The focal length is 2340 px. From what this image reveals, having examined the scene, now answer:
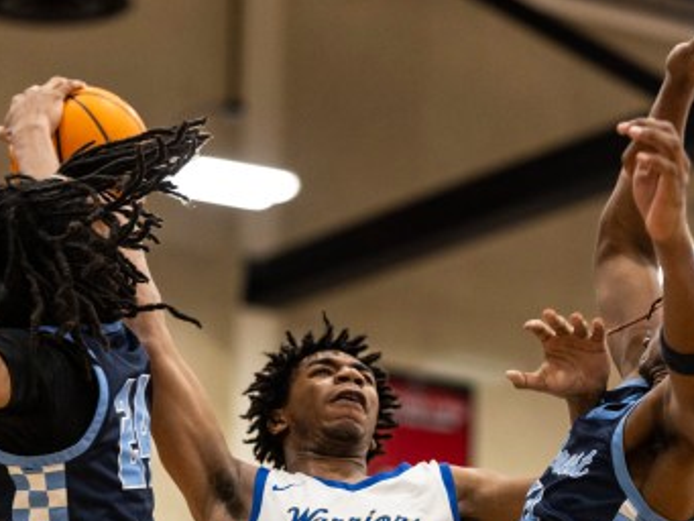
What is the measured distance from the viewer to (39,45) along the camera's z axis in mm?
15002

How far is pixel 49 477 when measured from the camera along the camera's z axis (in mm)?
4846

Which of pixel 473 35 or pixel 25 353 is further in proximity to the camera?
pixel 473 35

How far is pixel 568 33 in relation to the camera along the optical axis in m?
14.2

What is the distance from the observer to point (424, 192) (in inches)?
648

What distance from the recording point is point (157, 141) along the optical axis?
5412 mm

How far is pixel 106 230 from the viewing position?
5.29 m

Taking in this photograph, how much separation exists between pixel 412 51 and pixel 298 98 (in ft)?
3.34

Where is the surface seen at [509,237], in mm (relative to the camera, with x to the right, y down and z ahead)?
(1173, -169, 16857)

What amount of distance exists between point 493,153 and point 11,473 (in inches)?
478

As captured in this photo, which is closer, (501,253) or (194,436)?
(194,436)

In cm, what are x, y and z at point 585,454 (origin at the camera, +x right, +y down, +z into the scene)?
(55, 45, 538)

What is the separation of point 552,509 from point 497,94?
11680 millimetres

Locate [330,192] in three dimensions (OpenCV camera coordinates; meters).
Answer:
(-0.11, -0.47, 16.18)

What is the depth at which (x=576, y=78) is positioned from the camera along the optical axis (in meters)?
17.2

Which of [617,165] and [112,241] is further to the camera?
[617,165]

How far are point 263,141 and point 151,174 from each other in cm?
1051

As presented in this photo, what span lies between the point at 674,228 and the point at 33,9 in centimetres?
856

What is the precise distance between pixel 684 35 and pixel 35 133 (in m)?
12.4

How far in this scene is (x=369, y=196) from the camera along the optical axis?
1630 cm

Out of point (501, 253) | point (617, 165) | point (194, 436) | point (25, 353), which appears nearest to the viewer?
point (25, 353)

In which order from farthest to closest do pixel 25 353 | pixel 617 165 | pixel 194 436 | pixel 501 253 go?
1. pixel 501 253
2. pixel 617 165
3. pixel 194 436
4. pixel 25 353

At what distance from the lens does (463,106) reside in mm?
16759
